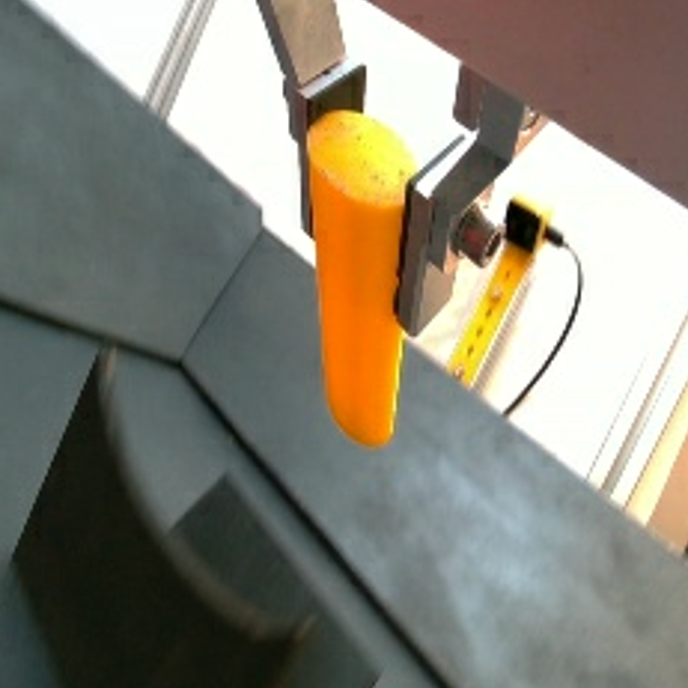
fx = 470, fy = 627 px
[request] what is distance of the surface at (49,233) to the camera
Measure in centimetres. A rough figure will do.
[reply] 38 cm.
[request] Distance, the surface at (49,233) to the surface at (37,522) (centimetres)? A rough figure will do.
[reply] 26 cm.
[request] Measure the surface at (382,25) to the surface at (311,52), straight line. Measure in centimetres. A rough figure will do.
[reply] 71 cm.
